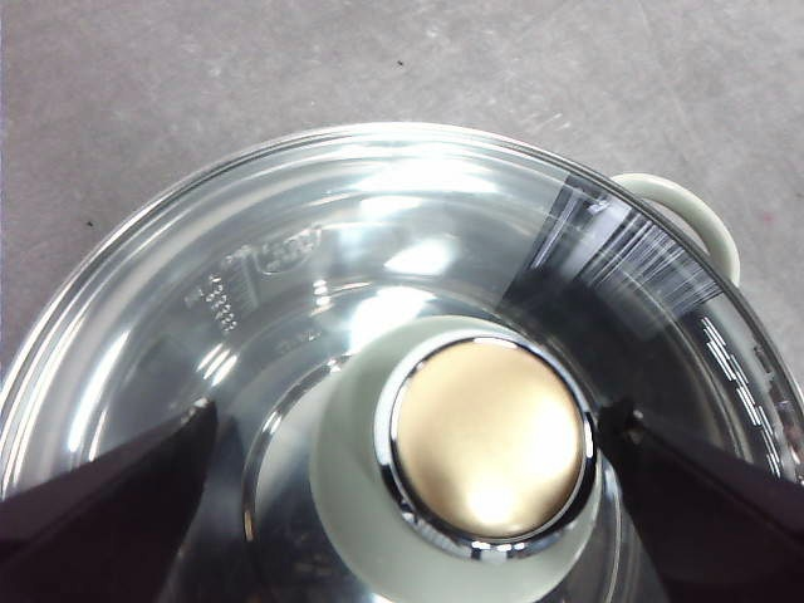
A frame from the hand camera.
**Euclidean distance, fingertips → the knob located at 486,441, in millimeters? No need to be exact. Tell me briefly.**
Roughly 23 mm.

